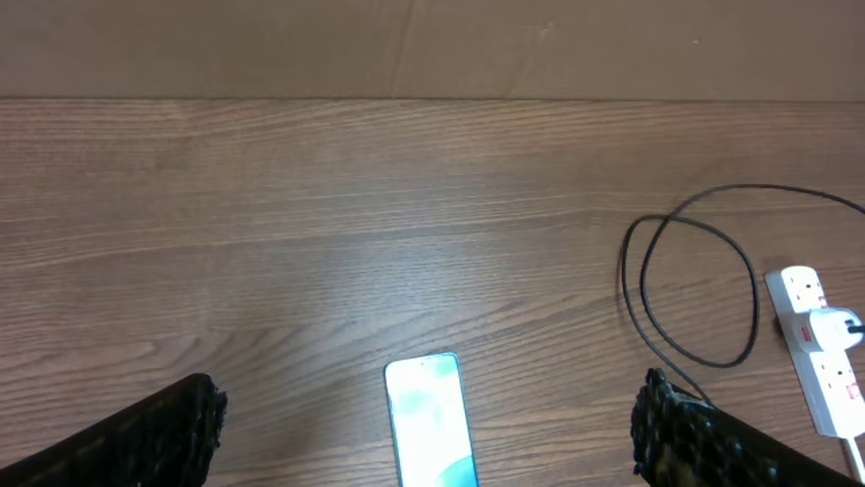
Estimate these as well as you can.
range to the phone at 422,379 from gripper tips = 362 millimeters.
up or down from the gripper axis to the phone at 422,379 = Down.
